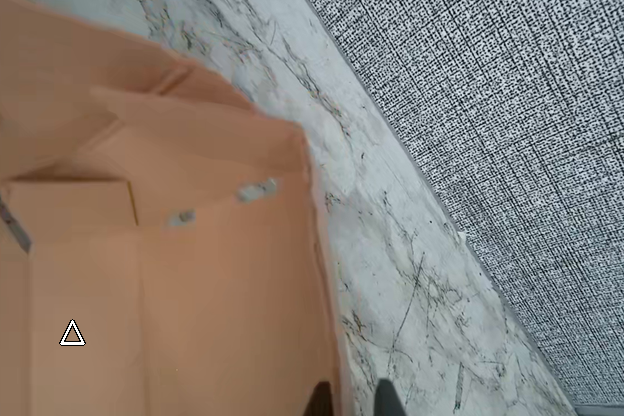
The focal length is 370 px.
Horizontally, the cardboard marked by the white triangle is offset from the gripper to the left.
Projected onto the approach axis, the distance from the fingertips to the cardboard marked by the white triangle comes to 5.9 centimetres.
